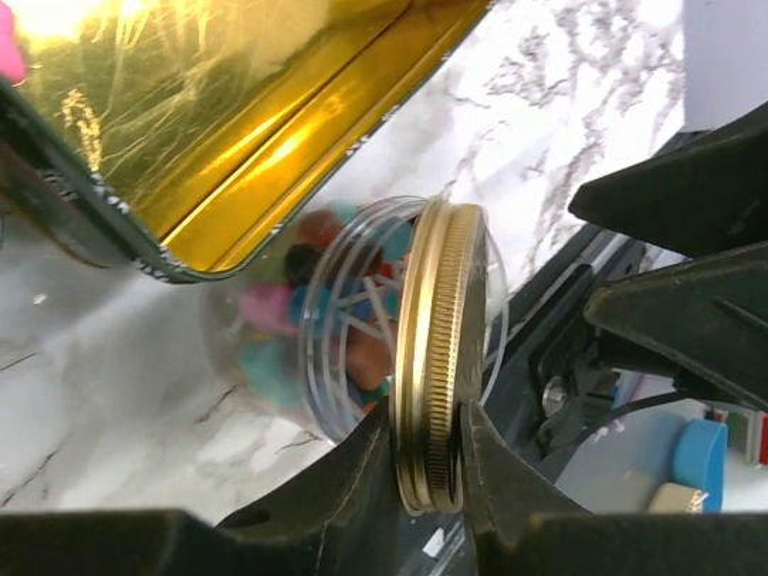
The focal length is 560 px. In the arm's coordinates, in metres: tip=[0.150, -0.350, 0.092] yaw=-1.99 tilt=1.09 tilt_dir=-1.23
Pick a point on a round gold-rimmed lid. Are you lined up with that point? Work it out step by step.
Round gold-rimmed lid: at (443, 300)
Going straight down, the gripper lands at: (372, 400)
Gap right in the picture: about -0.015 m (measured in the arm's xy plane; from this camera angle, the point appears right of the landing spot)
Gap up in the picture: about 0.034 m
Picture right, in the arm's axes = (cos(yaw), sin(yaw)) = (cos(-1.99), sin(-1.99)) = (-0.407, -0.913)
Picture up, in the arm's axes = (-sin(yaw), cos(yaw)) = (0.913, -0.407)
Move = gap right * picture right + gap up * picture up = -0.015 * (-0.407, -0.913) + 0.034 * (0.913, -0.407) = (0.037, 0.000) m
Goal = tip + move = (0.150, -0.350) + (0.037, 0.000) = (0.187, -0.350) m
Length of the move = sqrt(0.037^2 + 0.000^2) = 0.037 m
Lined up (within 0.02 m)? 0.037 >= 0.02, so no
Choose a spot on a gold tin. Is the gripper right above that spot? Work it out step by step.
Gold tin: at (213, 111)
Going straight down, the gripper lands at: (372, 400)
Gap right in the picture: about -0.012 m
Gap up in the picture: about 0.083 m
Picture right, in the arm's axes = (cos(yaw), sin(yaw)) = (cos(-1.99), sin(-1.99)) = (-0.407, -0.913)
Picture up, in the arm's axes = (-sin(yaw), cos(yaw)) = (0.913, -0.407)
Move = gap right * picture right + gap up * picture up = -0.012 * (-0.407, -0.913) + 0.083 * (0.913, -0.407) = (0.081, -0.023) m
Goal = tip + move = (0.150, -0.350) + (0.081, -0.023) = (0.231, -0.373) m
Length of the move = sqrt(0.081^2 + (-0.023)^2) = 0.084 m
Lined up (within 0.02 m)? 0.084 >= 0.02, so no
